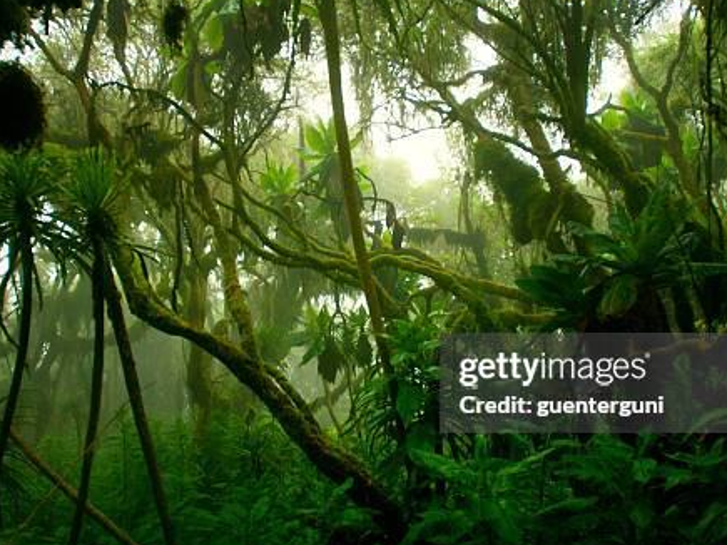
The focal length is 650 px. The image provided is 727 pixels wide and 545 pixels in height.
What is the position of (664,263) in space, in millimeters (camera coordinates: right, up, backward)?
(1255, 39, -2750)

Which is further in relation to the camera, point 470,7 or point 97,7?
point 470,7

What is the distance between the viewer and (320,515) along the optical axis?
2.75 m

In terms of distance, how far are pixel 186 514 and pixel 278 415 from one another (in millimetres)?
755

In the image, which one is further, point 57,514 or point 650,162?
point 650,162

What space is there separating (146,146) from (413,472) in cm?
309

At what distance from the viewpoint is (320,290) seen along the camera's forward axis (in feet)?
35.6

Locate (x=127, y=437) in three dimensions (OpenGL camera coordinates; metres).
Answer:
(-1.74, -1.21, -4.76)

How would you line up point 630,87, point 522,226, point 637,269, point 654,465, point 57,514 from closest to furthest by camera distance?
point 654,465 < point 637,269 < point 57,514 < point 522,226 < point 630,87

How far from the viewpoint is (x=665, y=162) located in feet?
22.1

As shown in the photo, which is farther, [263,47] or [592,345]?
[263,47]

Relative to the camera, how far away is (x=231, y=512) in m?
2.84

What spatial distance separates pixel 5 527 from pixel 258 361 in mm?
2517

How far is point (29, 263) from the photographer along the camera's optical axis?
2.59m

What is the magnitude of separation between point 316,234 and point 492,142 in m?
4.73

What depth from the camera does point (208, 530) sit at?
10.5 feet

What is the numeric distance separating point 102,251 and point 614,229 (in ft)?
7.25

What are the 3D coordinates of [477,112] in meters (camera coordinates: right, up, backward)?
(1.31, 1.84, -7.52)

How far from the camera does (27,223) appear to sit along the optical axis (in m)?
2.62

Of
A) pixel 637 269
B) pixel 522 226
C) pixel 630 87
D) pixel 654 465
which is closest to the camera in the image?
pixel 654 465

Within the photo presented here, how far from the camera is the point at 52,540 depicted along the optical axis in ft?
11.5

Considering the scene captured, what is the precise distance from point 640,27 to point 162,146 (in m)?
5.43

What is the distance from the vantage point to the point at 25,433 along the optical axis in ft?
48.5
